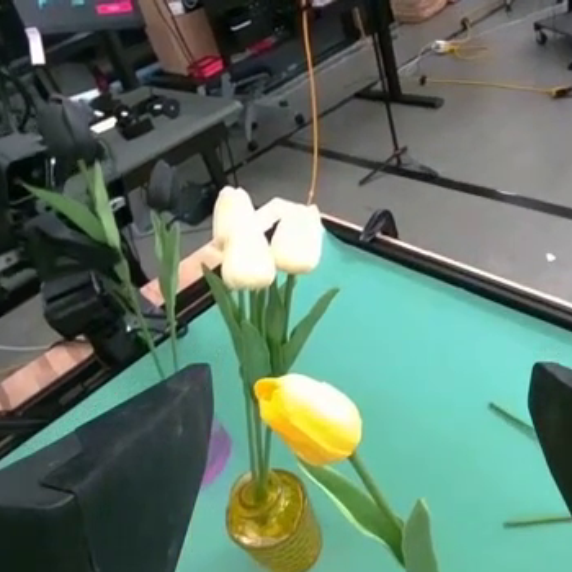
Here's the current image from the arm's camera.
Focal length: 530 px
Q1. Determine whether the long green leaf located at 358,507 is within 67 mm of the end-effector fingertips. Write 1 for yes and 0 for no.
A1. 0

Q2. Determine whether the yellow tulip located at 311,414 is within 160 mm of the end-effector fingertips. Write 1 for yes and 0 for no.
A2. 1

